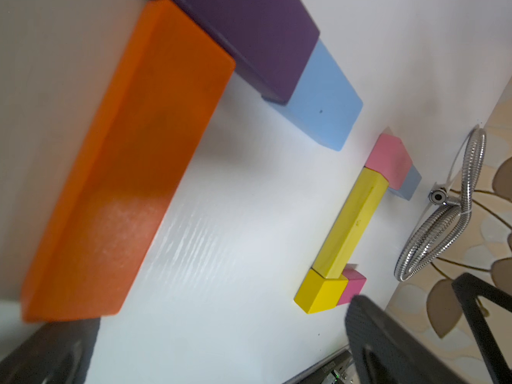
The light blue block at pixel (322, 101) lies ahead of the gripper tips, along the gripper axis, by 53 millimeters.
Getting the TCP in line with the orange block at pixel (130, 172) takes 27 millimeters to the left and 52 millimeters up.
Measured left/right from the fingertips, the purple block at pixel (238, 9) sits 4 millimeters to the right.
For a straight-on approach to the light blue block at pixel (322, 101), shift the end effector 45 millimeters to the right and 59 millimeters up.
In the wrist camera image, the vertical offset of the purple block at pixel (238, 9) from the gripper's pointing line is 92 millimeters up.
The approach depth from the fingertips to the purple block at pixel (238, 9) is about 24 millimeters.
